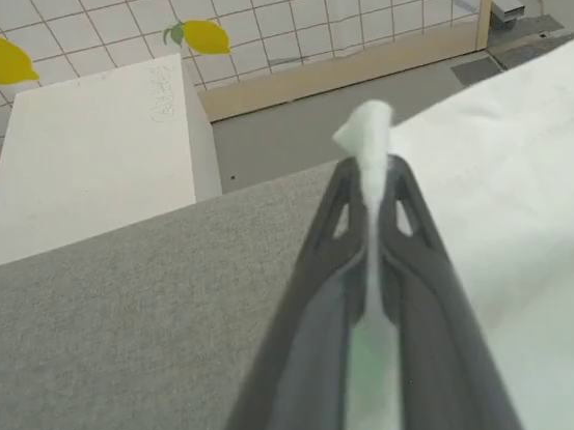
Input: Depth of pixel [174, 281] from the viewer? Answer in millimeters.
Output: 243 mm
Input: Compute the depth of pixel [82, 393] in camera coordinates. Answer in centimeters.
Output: 21.8 cm
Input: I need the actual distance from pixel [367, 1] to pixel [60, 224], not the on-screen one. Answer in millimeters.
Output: 484 mm
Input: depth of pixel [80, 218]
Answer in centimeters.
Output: 56.5 cm
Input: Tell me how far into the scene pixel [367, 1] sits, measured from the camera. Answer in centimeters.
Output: 69.3 cm
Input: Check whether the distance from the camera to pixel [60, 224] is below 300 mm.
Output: no
